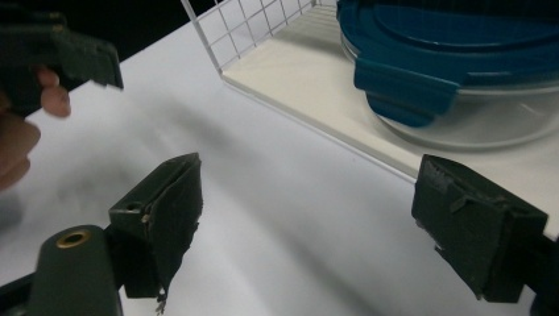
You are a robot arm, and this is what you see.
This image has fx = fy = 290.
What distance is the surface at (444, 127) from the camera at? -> Maybe 171mm.
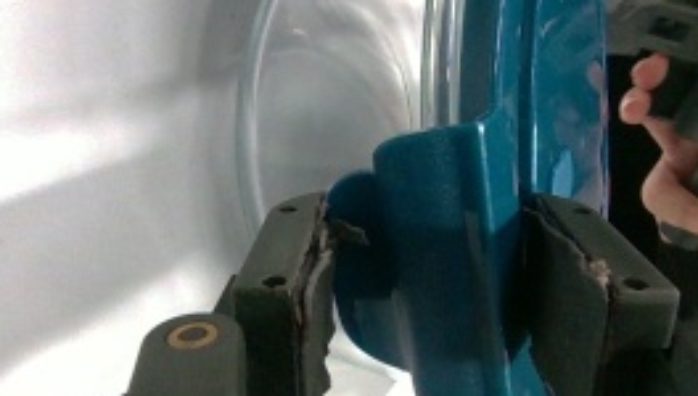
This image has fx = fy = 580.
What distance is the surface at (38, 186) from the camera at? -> Maybe 114mm.
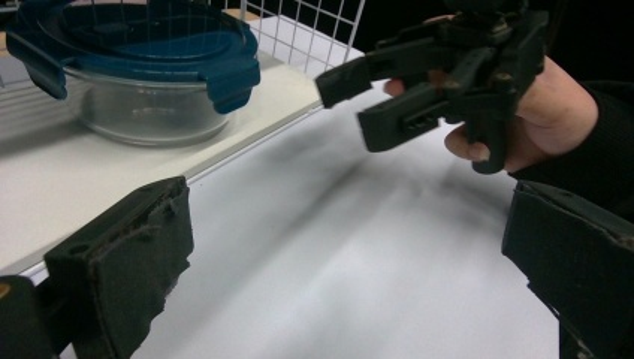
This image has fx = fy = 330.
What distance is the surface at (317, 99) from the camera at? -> Maybe 359mm.
